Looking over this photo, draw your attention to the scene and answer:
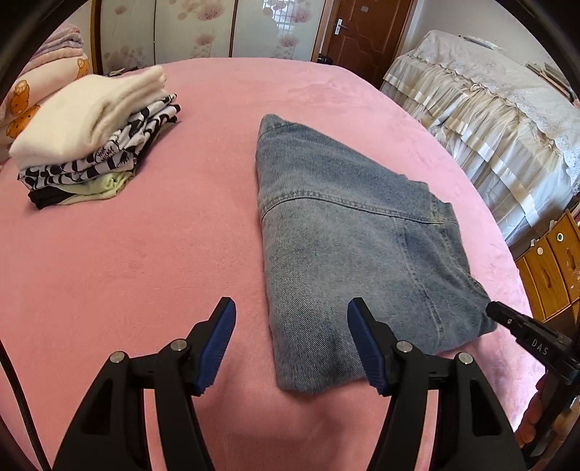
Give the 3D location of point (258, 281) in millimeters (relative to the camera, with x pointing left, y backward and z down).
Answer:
(29, -209, 34)

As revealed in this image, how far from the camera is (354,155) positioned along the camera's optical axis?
289 mm

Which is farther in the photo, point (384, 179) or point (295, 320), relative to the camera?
point (384, 179)

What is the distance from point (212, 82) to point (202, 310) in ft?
2.406

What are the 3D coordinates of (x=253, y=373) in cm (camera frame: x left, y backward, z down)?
(2.8, -15.9, 10.4)

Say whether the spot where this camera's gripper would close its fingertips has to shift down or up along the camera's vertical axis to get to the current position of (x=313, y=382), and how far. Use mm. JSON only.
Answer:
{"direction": "down", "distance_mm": 63}

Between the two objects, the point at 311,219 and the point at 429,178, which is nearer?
the point at 311,219

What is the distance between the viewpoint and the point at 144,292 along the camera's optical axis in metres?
0.181

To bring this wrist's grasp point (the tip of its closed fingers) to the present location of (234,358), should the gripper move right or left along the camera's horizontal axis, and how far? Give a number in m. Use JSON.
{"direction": "left", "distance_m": 0.045}

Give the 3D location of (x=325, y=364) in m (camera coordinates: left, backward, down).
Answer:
(-0.026, -0.142, 0.085)

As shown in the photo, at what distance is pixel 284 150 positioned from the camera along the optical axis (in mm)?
255

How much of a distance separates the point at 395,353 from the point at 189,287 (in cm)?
18.2

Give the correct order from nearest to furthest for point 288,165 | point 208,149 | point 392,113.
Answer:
point 288,165, point 208,149, point 392,113

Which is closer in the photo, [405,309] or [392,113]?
[405,309]

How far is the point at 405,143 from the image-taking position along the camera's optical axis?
44.1 cm

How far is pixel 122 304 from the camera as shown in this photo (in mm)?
168

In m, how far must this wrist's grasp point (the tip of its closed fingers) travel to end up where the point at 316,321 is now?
0.038

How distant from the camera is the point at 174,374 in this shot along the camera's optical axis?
0.186ft

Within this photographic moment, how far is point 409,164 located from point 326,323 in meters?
0.389

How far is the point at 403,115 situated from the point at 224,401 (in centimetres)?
83.9

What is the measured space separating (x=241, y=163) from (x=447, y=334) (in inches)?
13.37

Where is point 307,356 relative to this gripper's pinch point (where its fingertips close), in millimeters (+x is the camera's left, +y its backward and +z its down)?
(-14, -16, 45)

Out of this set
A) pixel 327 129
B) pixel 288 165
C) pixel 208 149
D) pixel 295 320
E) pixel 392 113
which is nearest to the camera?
pixel 295 320

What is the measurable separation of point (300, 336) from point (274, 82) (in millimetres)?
764

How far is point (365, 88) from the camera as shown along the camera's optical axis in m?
0.718

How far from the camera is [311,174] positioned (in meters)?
0.245

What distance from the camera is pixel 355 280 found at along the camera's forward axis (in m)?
0.183
